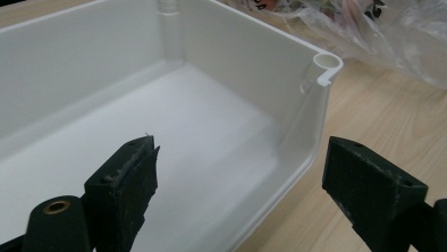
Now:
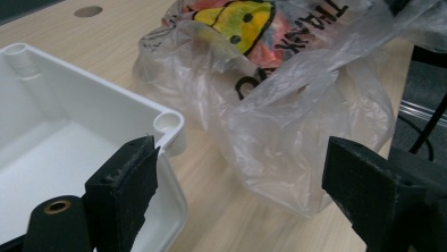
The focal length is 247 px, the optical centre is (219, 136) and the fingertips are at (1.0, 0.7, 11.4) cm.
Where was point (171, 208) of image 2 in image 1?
[302, 146]
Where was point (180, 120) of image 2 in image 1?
[340, 62]
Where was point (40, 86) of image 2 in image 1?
[174, 25]
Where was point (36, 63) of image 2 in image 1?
[179, 1]
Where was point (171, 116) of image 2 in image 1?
[330, 57]
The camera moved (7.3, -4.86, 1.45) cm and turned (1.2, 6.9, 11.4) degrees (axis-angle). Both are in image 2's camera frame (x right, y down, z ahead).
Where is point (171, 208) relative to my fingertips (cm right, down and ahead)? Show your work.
Same point in image 1: (302, 146)
Lens distortion: small
With the camera's turn undone = (302, 146) rotated by (-1.2, -6.9, -11.4) degrees = (271, 138)
Disparity in x = 271 - 171 = 100 px
Pixels from centre = 271 - 219 = 52 px
Depth = (focal length * move right - pixels from centre * move ahead) / disparity = (247 * 7.3 - 52 * 1.45) / 100 = (1803.1 - 75.4) / 100 = 1727.7 / 100 = 17.3 cm
Right of the camera = (x - centre x) * depth / focal length = (171 - 219) * 17.3 / 247 = -3.4 cm
Down from the camera = (y - centre y) * depth / focal length = (208 - 136) * 17.3 / 247 = 5.0 cm
Offset = (right, down, depth) - fingertips = (-3.4, 5.0, 17.3) - (1.0, 0.7, 11.4) = (-4.4, 4.3, 5.9) cm
If I closed now, would that point be between the fingertips? no
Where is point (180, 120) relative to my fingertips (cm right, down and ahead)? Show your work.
Same point in image 1: (340, 62)
Lens distortion: small
With the camera's turn undone = (340, 62) rotated by (-1.2, -6.9, -11.4) degrees = (289, 52)
Disparity in x = 289 - 180 = 109 px
Pixels from centre = 289 - 219 = 70 px
Depth = (focal length * move right - pixels from centre * move ahead) / disparity = (247 * 7.3 - 70 * 1.45) / 109 = (1803.1 - 101.5) / 109 = 1701.6 / 109 = 15.6 cm
Right of the camera = (x - centre x) * depth / focal length = (180 - 219) * 15.6 / 247 = -2.5 cm
Down from the camera = (y - centre y) * depth / focal length = (120 - 136) * 15.6 / 247 = -1.0 cm
Offset = (right, down, depth) - fingertips = (-2.5, -1.0, 15.6) - (1.0, 0.7, 11.4) = (-3.5, -1.7, 4.2) cm
If I closed now, would that point be between the fingertips? no
